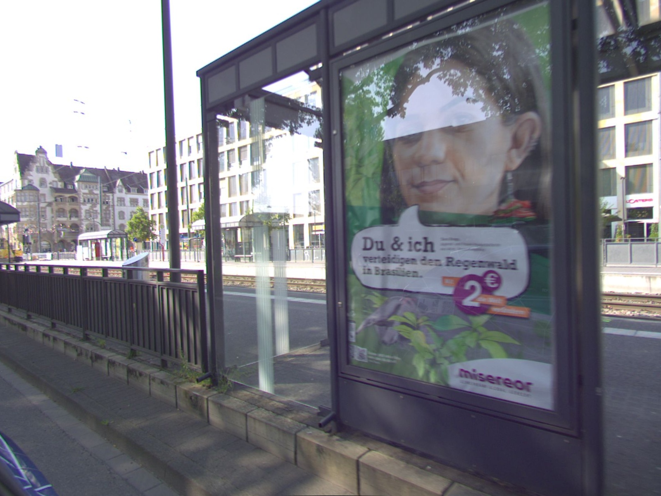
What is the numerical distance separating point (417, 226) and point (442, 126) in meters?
0.50

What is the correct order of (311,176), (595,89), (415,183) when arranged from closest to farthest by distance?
(595,89)
(415,183)
(311,176)

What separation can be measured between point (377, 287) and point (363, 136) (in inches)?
476

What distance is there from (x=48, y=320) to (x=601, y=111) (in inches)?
291

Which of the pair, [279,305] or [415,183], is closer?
[415,183]

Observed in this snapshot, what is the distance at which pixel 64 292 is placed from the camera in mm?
5799

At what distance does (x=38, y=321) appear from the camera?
7.04 meters

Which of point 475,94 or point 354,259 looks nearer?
point 475,94

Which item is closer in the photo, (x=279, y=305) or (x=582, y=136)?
(x=582, y=136)

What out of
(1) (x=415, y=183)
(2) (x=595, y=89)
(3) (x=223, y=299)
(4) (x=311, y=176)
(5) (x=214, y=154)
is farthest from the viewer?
(4) (x=311, y=176)

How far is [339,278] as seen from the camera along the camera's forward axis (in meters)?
16.6

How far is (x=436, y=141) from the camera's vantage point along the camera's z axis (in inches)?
82.2

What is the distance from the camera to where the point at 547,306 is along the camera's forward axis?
9055mm

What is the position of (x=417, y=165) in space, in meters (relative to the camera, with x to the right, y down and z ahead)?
(0.45, -0.42, 2.13)

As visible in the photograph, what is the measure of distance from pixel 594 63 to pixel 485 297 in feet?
30.7

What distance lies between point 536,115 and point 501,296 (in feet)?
29.8

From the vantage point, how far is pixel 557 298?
34.0 ft

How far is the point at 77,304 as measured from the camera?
5573 mm

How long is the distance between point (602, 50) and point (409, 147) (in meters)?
0.89

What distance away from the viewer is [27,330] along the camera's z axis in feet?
22.1

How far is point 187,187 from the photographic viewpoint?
219 feet

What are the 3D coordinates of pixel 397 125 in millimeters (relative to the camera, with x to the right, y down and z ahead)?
(351, -628, 2169)

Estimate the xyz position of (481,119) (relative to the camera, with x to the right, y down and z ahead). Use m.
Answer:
(0.70, -0.58, 1.90)
